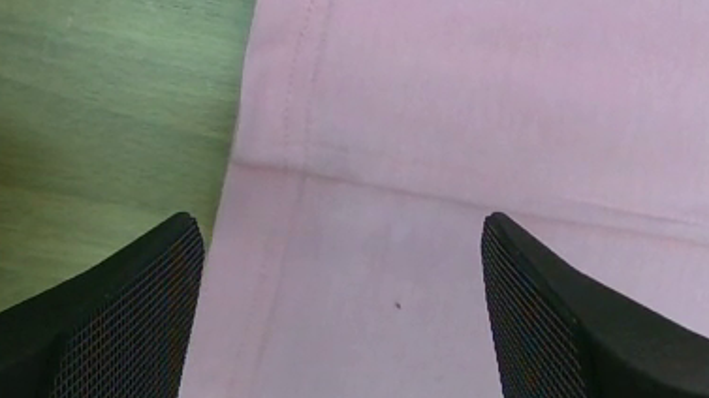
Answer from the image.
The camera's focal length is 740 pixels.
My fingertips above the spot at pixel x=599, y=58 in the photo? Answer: No.
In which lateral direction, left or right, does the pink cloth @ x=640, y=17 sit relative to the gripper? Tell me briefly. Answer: The answer is right.
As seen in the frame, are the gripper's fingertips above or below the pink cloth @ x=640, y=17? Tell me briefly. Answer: In the frame, the gripper's fingertips are below the pink cloth @ x=640, y=17.
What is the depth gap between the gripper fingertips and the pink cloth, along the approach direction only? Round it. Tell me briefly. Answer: About 9 centimetres, forward only.
